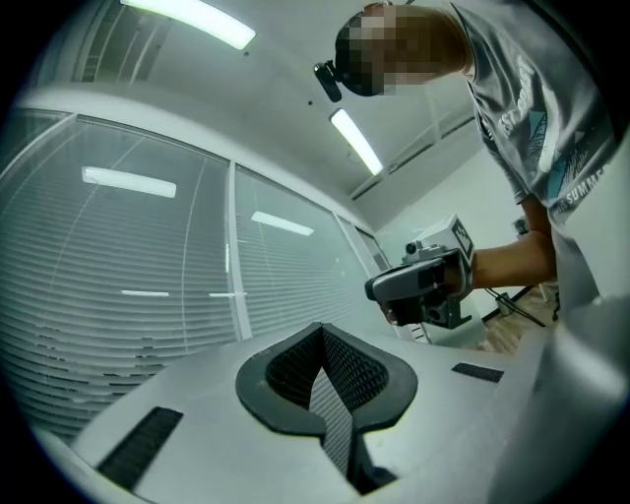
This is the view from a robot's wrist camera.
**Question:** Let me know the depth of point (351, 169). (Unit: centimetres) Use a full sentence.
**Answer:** The distance between the lens and point (351, 169) is 245.4 centimetres.

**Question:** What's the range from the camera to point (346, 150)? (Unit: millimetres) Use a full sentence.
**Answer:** Point (346, 150) has a depth from the camera of 2100 millimetres.

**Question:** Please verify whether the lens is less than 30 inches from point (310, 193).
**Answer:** no

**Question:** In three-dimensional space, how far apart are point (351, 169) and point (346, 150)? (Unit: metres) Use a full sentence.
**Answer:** Between point (351, 169) and point (346, 150), the distance is 0.415 metres.

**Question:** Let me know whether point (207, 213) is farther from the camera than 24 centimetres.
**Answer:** yes

